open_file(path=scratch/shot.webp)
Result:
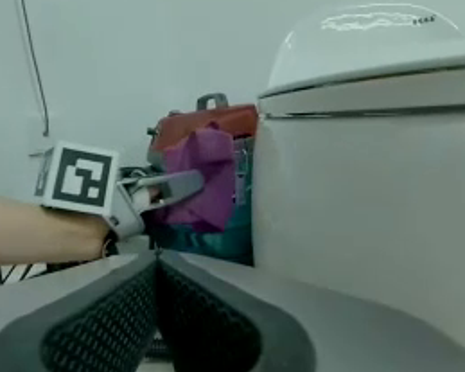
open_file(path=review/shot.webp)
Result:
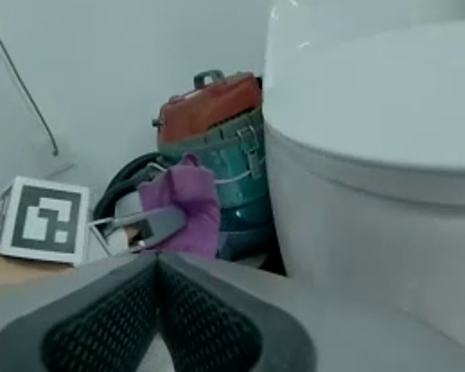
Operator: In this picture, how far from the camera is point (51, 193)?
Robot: Approximately 19.6 cm
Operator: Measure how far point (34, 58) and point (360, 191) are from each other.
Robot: Approximately 67.6 cm
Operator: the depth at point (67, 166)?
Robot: Approximately 58.0 cm
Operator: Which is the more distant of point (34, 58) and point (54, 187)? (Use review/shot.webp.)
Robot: Point (34, 58)
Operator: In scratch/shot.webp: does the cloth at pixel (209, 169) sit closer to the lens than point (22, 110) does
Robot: Yes
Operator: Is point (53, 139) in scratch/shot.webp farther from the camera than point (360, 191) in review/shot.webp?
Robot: Yes
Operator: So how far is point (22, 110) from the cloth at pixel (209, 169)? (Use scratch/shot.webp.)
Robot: Approximately 45.9 cm
